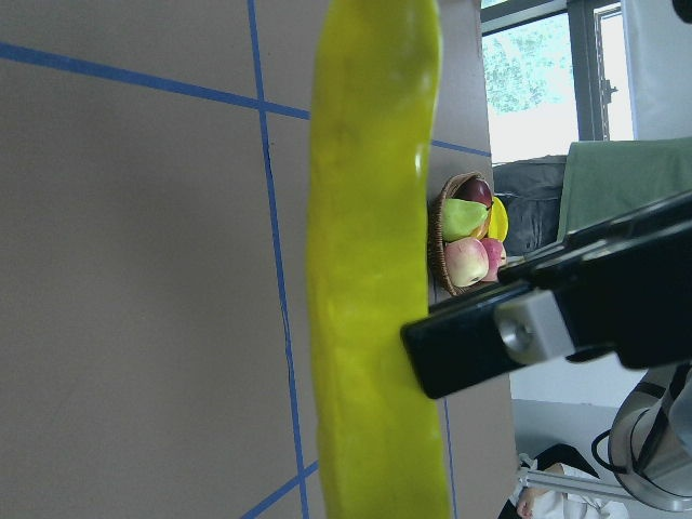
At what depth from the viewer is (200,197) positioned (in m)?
0.446

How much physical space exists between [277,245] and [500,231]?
0.591m

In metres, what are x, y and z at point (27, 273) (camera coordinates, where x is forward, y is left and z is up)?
(0.323, 0.206, -0.007)

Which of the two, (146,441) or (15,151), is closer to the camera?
(15,151)

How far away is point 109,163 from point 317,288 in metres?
0.298

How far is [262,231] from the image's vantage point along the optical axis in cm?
51.2

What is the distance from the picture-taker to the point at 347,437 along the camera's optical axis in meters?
0.141

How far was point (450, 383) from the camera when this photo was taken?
5.45 inches

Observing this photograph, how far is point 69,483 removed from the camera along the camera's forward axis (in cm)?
33.8

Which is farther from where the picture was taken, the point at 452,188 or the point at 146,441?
the point at 452,188

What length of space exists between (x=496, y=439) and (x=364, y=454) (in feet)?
3.551

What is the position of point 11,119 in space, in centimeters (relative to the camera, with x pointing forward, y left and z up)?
(32.0, 21.4, 9.1)

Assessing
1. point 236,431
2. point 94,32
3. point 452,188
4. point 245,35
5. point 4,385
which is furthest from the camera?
point 452,188

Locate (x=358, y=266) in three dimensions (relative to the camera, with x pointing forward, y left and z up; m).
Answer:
(0.141, -0.003, -0.001)

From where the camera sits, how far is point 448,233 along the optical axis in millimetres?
832

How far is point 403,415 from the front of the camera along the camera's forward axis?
14.2cm

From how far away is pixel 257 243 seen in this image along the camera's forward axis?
505mm

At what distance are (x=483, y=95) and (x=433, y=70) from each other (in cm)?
112.4

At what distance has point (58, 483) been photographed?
13.11 inches

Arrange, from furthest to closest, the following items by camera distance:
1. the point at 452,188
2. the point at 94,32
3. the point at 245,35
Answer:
the point at 452,188, the point at 245,35, the point at 94,32

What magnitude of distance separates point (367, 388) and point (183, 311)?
31.7 centimetres

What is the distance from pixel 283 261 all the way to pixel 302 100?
0.191 metres

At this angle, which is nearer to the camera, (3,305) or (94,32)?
(3,305)
